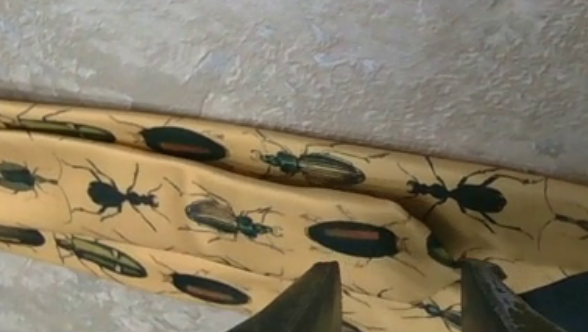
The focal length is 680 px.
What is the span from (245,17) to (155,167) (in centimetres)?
5.5

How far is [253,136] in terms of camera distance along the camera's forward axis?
16.9 cm

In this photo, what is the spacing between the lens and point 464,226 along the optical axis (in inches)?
6.18

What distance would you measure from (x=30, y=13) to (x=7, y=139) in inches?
1.65

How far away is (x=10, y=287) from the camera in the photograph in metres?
0.27

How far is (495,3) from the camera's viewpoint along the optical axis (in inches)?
4.89

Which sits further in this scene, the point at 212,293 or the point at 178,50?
the point at 212,293

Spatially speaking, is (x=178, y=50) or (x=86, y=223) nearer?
(x=178, y=50)

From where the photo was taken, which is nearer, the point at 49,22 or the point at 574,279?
the point at 574,279

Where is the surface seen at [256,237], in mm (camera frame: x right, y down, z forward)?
(-9, 19, 187)

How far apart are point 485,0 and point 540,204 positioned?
1.90 inches

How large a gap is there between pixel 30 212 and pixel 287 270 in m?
0.08

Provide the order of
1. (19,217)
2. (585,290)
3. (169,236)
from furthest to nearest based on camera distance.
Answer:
(19,217) → (169,236) → (585,290)

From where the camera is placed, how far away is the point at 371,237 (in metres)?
0.17

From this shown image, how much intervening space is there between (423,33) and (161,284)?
0.12 m

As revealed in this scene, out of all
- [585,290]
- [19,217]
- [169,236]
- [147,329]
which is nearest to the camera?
[585,290]

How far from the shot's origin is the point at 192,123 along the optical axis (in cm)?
17.6

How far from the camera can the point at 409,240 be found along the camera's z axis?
6.51 inches

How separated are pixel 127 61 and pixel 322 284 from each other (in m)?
0.08

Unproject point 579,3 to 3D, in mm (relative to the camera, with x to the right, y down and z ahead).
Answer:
(53, -30, 117)

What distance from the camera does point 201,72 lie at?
166 mm

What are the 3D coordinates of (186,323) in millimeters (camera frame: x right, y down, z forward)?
(-34, 51, 239)

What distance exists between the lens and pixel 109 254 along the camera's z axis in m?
0.22
